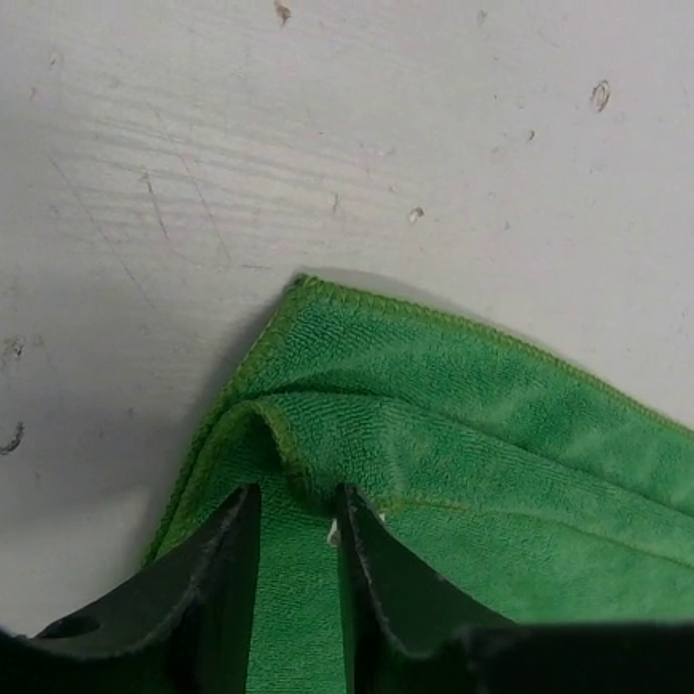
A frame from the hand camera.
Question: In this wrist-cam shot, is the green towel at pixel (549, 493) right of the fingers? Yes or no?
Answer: yes

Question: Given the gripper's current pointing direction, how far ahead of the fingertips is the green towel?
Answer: 3.5cm

